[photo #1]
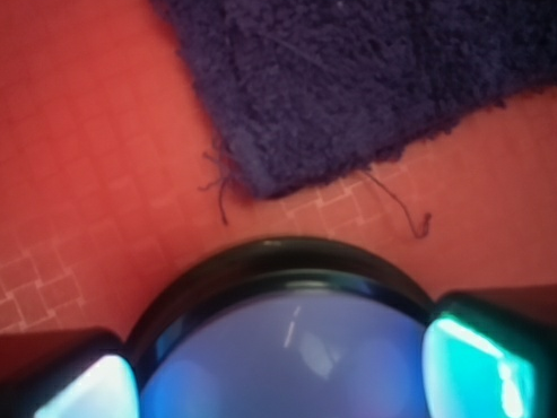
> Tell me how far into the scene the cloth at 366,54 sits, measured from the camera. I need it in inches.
~3.2 inches
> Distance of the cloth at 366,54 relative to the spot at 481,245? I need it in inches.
~2.3 inches
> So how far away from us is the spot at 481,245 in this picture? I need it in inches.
~3.9 inches
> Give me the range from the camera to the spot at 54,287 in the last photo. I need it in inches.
~3.5 inches
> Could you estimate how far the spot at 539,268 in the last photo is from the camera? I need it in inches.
~4.0 inches
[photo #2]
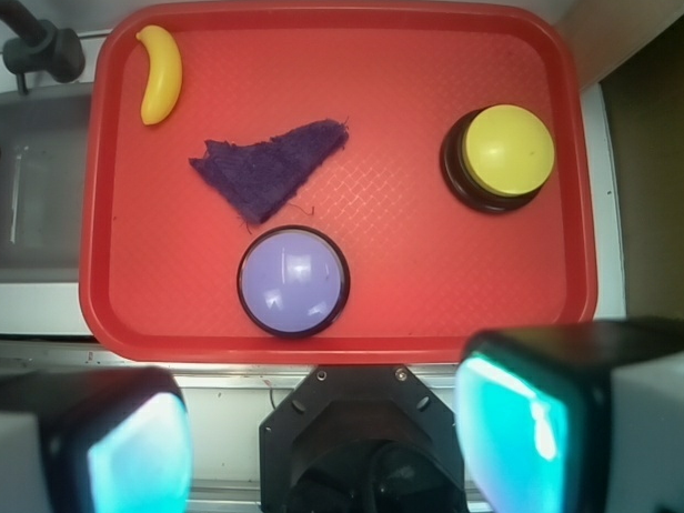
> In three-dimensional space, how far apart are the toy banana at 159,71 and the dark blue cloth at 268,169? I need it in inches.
~4.9 inches
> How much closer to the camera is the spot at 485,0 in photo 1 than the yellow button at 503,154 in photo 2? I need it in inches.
7.3 inches
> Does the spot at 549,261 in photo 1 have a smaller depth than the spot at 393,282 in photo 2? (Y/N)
Y
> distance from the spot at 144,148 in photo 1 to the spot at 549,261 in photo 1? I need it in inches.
~4.5 inches
